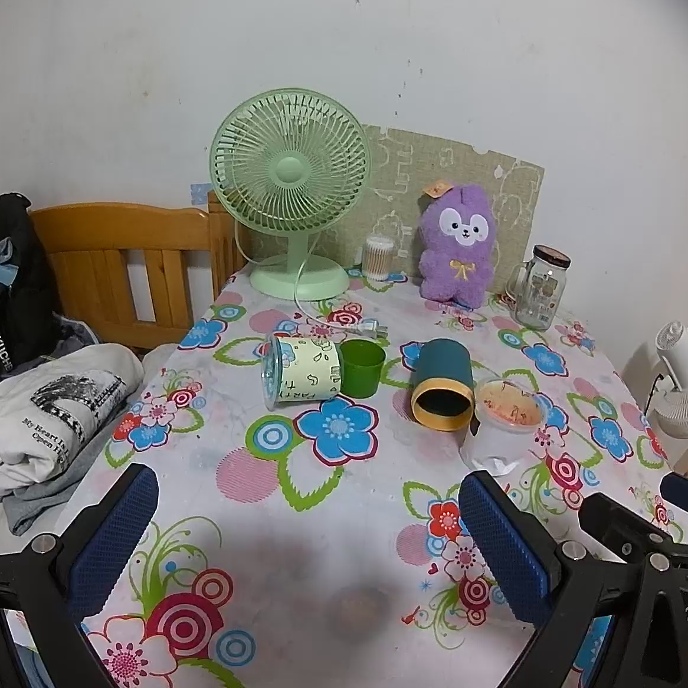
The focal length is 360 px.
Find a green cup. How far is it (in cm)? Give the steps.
Location: (363, 357)
Edge pixels: (361, 339), (361, 398)
Size in the image = 398 - 339 = 59 px
Actual size ≈ 6.7 cm
Distance = focal length × actual size / size in the image = 360 × 6.7 / 59 = 40.9 cm
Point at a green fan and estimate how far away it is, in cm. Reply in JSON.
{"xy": [291, 152], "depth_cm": 40.2}
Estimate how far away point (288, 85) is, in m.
0.505
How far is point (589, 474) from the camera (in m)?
0.301
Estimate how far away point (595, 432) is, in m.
0.352
